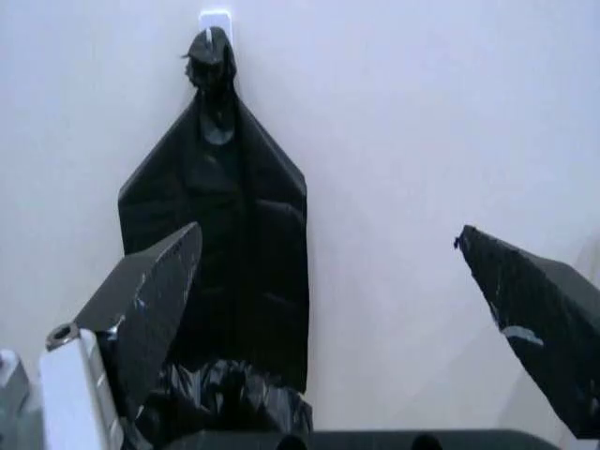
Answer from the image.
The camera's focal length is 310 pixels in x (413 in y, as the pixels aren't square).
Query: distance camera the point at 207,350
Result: 0.521m
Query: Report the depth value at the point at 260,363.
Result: 0.511m
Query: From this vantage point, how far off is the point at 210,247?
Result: 0.473m
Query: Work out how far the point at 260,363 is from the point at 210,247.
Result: 0.169m
